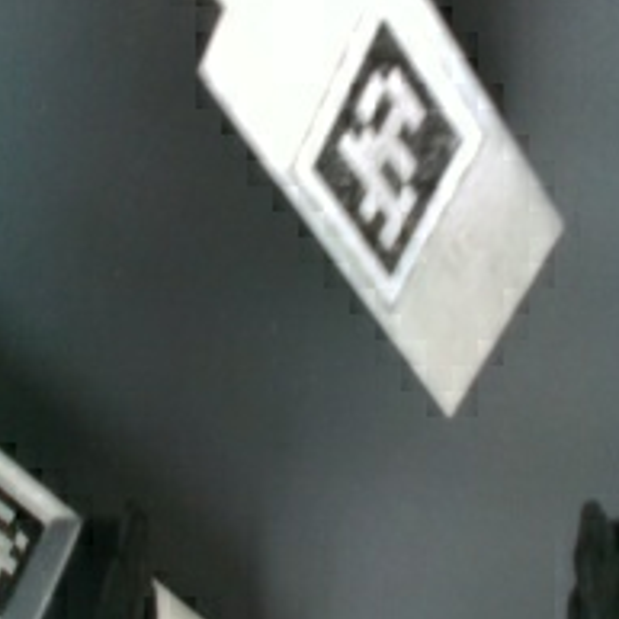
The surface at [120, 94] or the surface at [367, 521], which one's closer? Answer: the surface at [120, 94]
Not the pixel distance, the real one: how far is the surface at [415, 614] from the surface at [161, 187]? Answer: around 10.1 centimeters
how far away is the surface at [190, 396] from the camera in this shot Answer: around 13.8 centimeters
